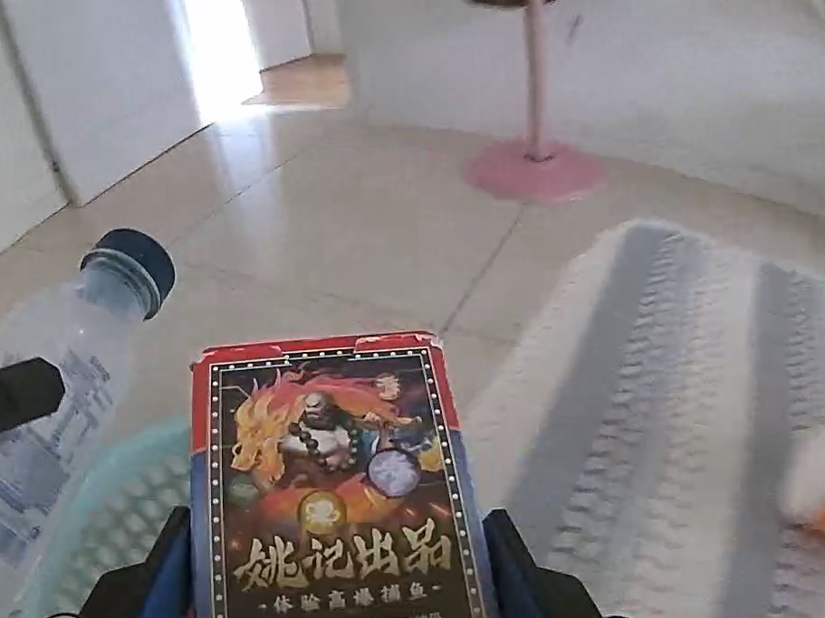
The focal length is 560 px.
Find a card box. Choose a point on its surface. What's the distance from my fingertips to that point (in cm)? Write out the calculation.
Where the fingertips would meet: at (351, 540), depth ~ 12.9 cm
Card box: at (342, 540), depth ~ 10.4 cm
Forward = object depth - fingertip depth = 10.4 - 12.9 = -2.5 cm
Right of the fingertips ~ -0.2 cm
Down from the fingertips ~ -0.7 cm
Straight-line distance = sqrt(forward**2 + right**2 + down**2) = sqrt((-2.5)**2 + (-0.2)**2 + (-0.7)**2) = 2.6 cm
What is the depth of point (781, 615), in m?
0.197
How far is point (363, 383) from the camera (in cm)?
12.5
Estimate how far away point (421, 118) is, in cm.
167.2
